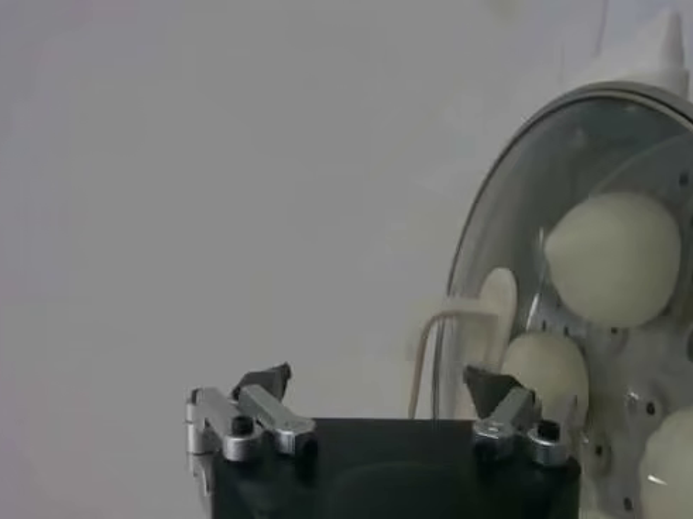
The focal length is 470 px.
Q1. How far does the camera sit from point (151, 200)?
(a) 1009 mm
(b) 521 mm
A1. (b)

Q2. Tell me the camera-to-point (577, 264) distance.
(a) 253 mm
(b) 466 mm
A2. (a)

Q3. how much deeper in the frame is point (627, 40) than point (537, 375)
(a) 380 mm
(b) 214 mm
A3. (b)

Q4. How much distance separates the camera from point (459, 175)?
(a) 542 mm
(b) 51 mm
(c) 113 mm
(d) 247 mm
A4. (a)

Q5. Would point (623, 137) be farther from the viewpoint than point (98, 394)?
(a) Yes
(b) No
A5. (b)

